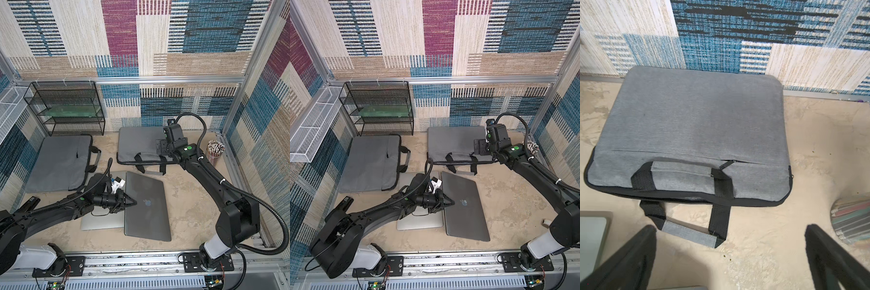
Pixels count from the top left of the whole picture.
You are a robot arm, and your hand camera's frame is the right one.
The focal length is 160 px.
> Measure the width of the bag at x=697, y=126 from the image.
16.0in
